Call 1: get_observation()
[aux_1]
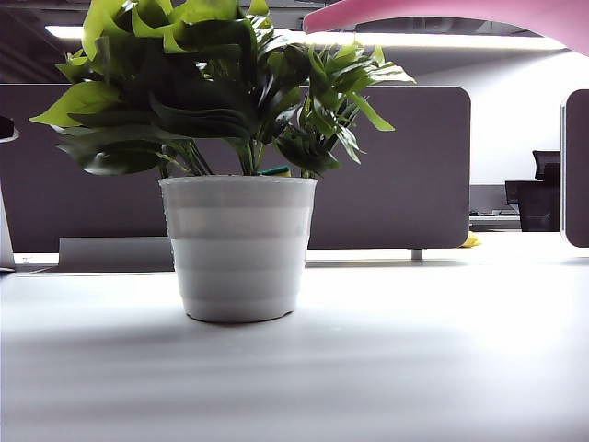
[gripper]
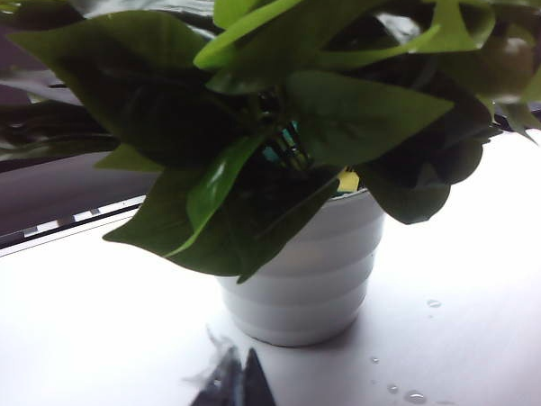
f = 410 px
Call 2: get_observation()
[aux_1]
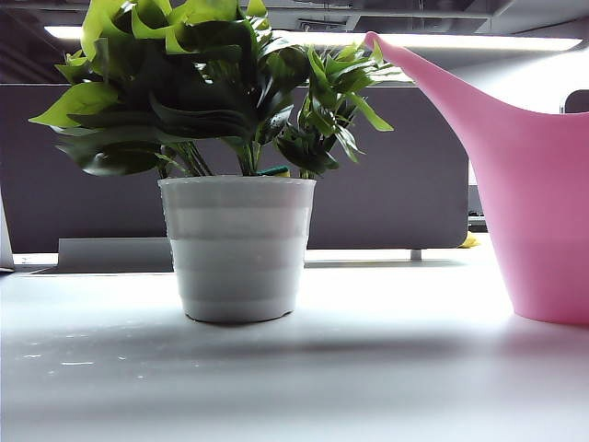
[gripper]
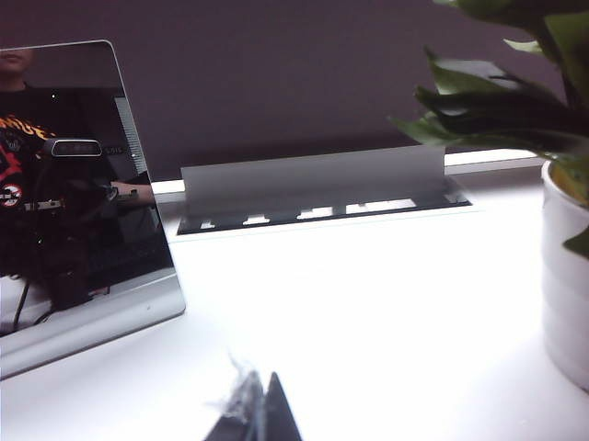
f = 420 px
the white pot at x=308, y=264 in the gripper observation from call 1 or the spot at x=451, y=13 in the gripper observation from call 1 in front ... the spot at x=451, y=13 in the gripper observation from call 1
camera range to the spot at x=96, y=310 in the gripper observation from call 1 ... 36.2 centimetres
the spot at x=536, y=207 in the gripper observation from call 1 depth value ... 46.6 centimetres
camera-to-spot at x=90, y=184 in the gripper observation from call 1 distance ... 56.5 centimetres
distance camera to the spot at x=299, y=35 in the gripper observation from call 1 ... 11.7 centimetres
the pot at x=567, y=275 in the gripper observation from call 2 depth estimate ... 25.1 centimetres
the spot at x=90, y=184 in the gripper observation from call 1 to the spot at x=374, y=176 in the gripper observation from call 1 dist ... 49.1 centimetres
